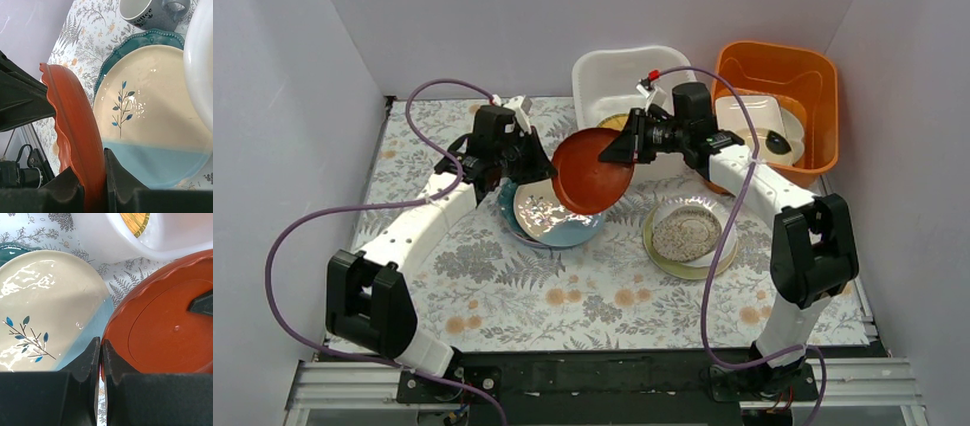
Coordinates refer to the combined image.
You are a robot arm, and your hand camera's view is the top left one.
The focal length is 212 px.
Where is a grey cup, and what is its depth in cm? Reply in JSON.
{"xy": [150, 7], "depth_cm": 28.6}
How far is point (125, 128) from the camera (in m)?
0.337
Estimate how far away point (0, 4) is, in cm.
57.1
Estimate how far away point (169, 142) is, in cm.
28.3
